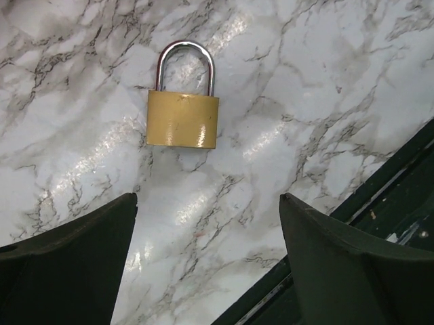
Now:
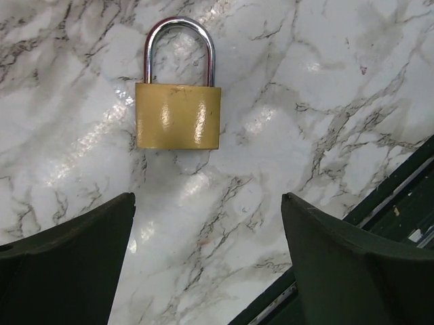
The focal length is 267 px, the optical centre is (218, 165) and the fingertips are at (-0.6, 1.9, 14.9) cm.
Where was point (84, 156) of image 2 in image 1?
[100, 150]
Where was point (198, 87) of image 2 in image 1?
[200, 96]
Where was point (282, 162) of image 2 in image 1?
[270, 165]
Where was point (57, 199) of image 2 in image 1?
[74, 187]
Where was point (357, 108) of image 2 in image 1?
[334, 121]
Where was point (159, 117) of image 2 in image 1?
[166, 119]
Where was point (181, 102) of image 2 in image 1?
[185, 107]
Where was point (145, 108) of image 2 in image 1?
[155, 111]
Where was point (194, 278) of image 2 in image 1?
[189, 268]
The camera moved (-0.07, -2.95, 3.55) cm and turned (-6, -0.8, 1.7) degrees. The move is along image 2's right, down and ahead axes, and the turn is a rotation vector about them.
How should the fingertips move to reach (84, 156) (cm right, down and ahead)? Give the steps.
Match in image 1: (100, 150)
Lens distortion: small
Without the rotation = (100, 150) rotated by (6, 0.8, -1.7) degrees = (102, 125)
Parallax in y = 125 − 156 = -31 px
Pixels from centre = 125 − 165 = -40 px
Depth = (focal length × move down − pixels from centre × move ahead) ÷ parallax = (267 × (-2.95) − (-40) × 3.55) ÷ (-31) = (-787.65 − (-142)) ÷ (-31) = -645.65 ÷ (-31) = 20.8 cm
Right of the camera ≈ -10.6 cm
Down from the camera ≈ -0.7 cm
Offset = (right, down, depth) − fingertips = (-10.6, -0.7, 20.8) − (-0.6, 1.9, 14.9) = (-10.0, -2.6, 5.9) cm
Would the fingertips close on that exact spot? no
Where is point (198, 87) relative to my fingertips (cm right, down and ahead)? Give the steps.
Match in image 1: (200, 96)
Lens distortion: small
Without the rotation = (200, 96) rotated by (6, 0.8, -1.7) degrees = (201, 66)
Parallax in y = 66 − 87 = -21 px
Pixels from centre = 66 − 165 = -99 px
Depth = (focal length × move down − pixels from centre × move ahead) ÷ parallax = (267 × (-2.95) − (-99) × 3.55) ÷ (-21) = (-787.65 − (-351.45)) ÷ (-21) = -436.2 ÷ (-21) = 20.8 cm
Right of the camera = (x − centre x) × depth ÷ focal length = (198 − 218) × 20.8 ÷ 267 = -1.6 cm
Down from the camera = (y − centre y) × depth ÷ focal length = (87 − 165) × 20.8 ÷ 267 = -6.1 cm
Offset = (right, down, depth) − fingertips = (-1.6, -6.1, 20.8) − (-0.6, 1.9, 14.9) = (-1.0, -8.0, 5.9) cm
Would the fingertips close on that exact spot? no
